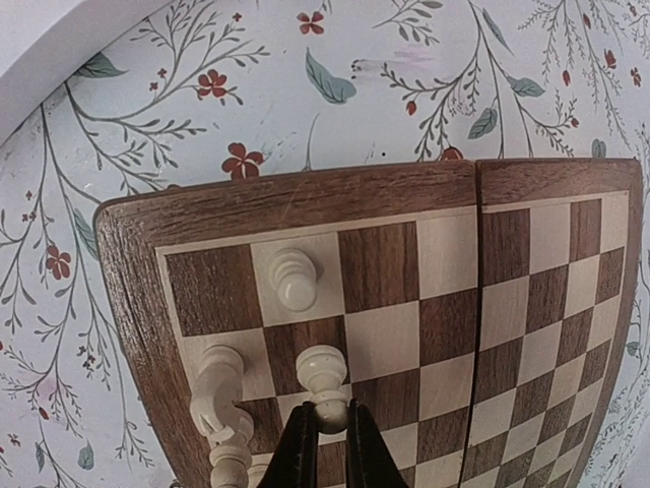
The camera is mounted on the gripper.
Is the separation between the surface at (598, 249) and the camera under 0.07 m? No
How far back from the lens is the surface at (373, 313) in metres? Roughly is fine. 0.13 m
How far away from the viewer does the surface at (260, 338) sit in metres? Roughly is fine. 0.12 m
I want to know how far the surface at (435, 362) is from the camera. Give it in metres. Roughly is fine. 0.14 m
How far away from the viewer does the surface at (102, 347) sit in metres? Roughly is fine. 0.13 m
